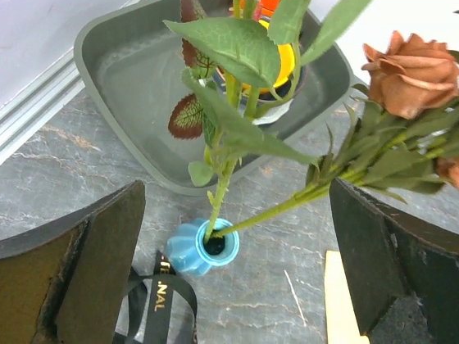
Compared with the vase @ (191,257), the dark tray @ (127,55) is, in distance from the camera, farther.
The photo shows the vase, relative to the rust rose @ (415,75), on the left.
the on-screen vertical direction for getting the vase to the rust rose is up
The rust rose, compared to the dark tray @ (127,55), appears on the right side in the image.
